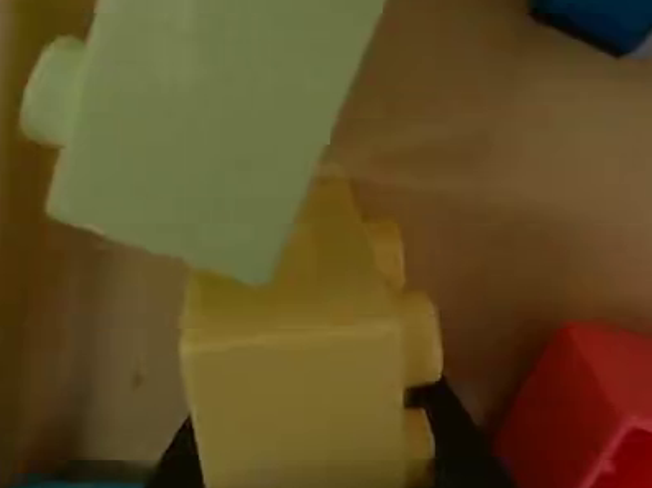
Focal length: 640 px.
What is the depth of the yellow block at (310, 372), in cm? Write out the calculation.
Physical size: about 2.4 cm
Edge pixels: (184, 374), (441, 371)
Size in pixels = sqrt((441 - 184)^2 + (374 - 371)^2) = 257 px
Distance = focal length * physical size / size in pixels = 640 * 2.4 / 257 = 6.0 cm
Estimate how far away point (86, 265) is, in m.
0.09
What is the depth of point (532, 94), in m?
0.08
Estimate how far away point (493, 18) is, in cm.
7.8
